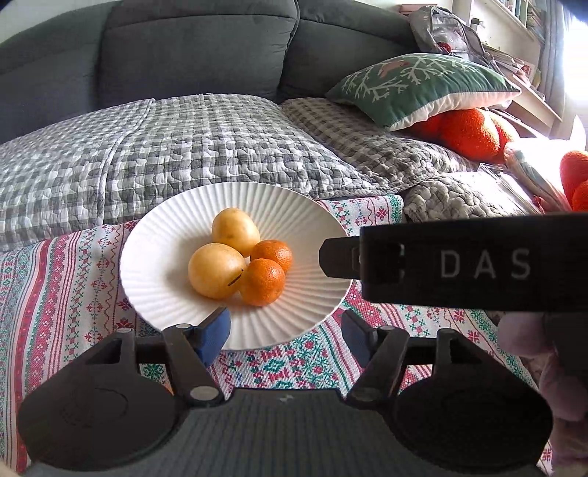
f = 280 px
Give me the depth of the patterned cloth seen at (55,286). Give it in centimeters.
Roughly 21.3 cm.

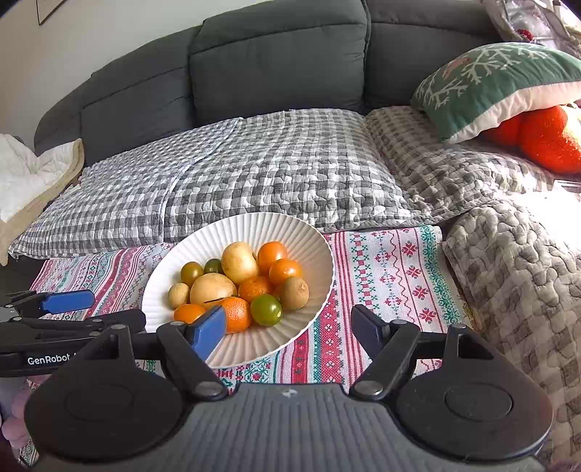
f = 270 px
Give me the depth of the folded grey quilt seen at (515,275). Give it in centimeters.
Roughly 18.2 cm.

